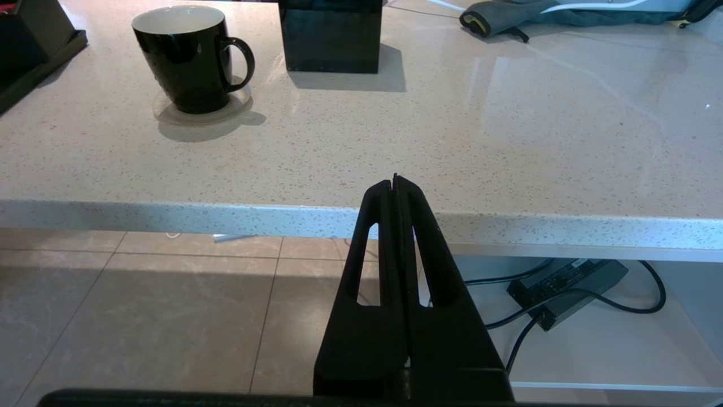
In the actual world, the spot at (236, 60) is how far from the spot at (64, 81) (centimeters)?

21.6 cm

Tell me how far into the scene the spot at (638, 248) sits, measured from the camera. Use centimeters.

34.3 cm

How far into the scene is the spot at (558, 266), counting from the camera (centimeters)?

68.9 cm

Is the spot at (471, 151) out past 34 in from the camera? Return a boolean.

false

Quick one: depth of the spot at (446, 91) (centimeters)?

47.0 cm

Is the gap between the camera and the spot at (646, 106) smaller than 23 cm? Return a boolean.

false

